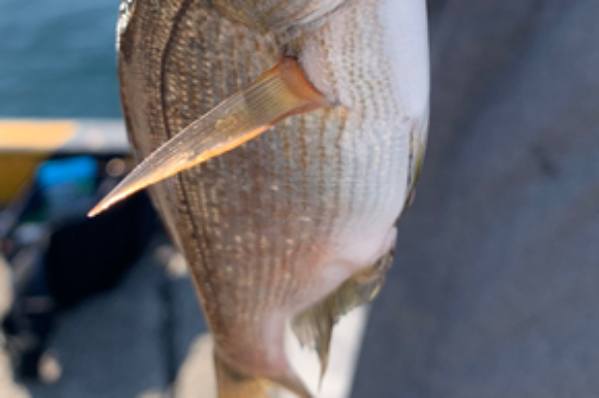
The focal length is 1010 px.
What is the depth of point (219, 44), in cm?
56.7
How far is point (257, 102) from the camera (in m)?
0.512
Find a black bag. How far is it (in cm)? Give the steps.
Location: (65, 248)
Endpoints: (9, 357), (112, 159)
Apparent span = sqrt((112 - 9)**2 + (357 - 159)**2) = 223 px
Physical span ~ 30.0 cm
Distance from the camera = focal length * physical span / apparent span = 1010 * 30.0 / 223 = 135.9 cm
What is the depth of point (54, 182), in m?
1.396
